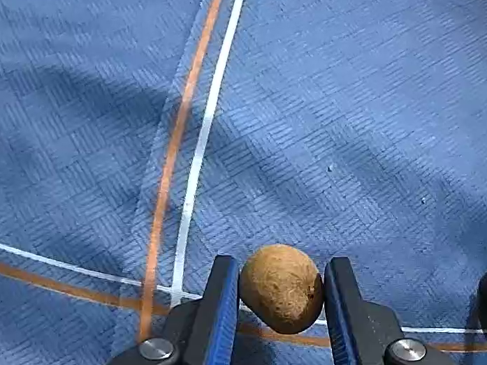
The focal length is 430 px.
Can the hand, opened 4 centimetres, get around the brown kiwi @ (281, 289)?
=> yes
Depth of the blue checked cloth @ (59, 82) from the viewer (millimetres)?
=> approximately 148 millimetres
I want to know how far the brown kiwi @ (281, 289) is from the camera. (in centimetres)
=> approximately 11.3 centimetres
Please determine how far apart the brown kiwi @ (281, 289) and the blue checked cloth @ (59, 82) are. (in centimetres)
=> approximately 11.2 centimetres
